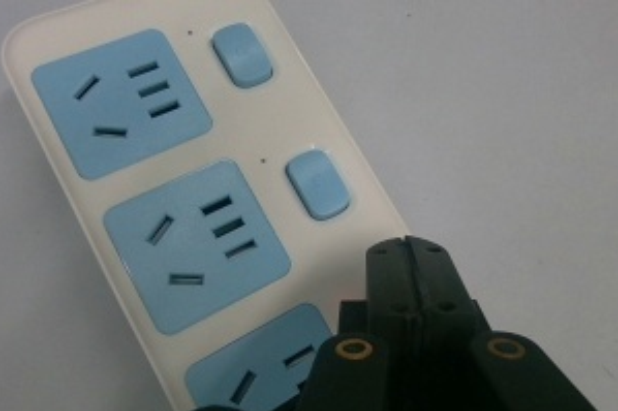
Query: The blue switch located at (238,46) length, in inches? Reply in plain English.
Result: The length of the blue switch located at (238,46) is about 0.7 in.
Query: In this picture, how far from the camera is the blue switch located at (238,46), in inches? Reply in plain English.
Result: The camera sees the blue switch located at (238,46) at a depth of 4.7 in.
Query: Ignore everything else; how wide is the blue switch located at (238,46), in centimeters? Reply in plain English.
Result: From the image, the width of the blue switch located at (238,46) is estimated at 1.2 cm.
